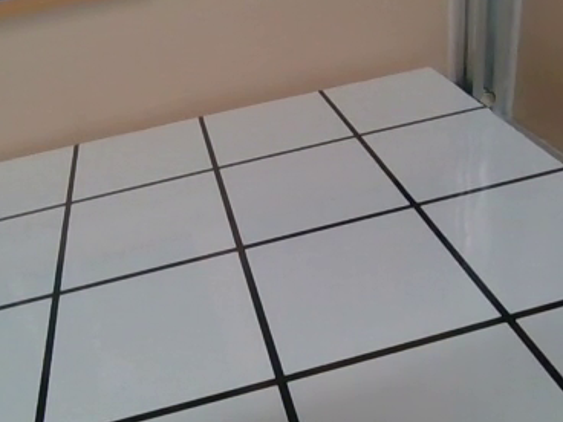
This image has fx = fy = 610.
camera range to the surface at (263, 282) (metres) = 0.30
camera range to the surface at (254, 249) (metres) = 0.32
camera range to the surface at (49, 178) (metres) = 0.44
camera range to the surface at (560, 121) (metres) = 0.45
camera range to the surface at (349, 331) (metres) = 0.26
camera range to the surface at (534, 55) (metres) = 0.47
